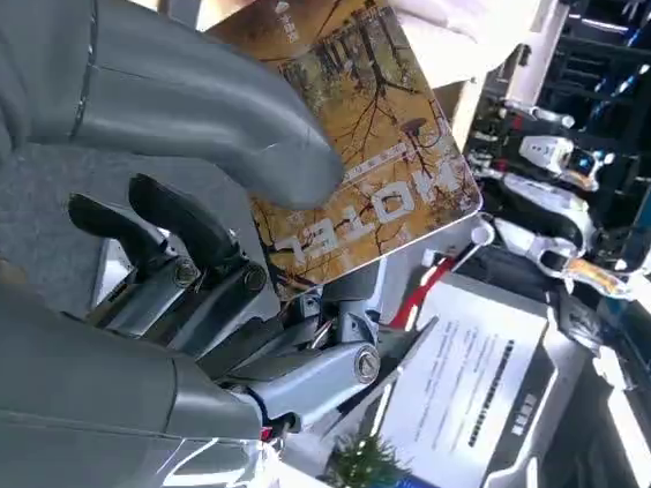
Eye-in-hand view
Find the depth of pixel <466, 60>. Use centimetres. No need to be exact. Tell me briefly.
The estimated depth of pixel <466, 60> from the camera is 87 cm.
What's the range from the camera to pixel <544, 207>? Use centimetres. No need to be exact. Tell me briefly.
Measured from the camera, pixel <544, 207> is 186 cm away.
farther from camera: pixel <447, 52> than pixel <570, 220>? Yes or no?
no
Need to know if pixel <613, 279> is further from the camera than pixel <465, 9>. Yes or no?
yes
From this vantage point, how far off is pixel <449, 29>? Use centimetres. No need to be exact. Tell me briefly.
Pixel <449, 29> appears at a camera distance of 85 cm.
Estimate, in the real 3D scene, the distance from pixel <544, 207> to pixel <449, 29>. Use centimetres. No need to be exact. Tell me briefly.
Taking depth into account, pixel <544, 207> and pixel <449, 29> are 120 cm apart.
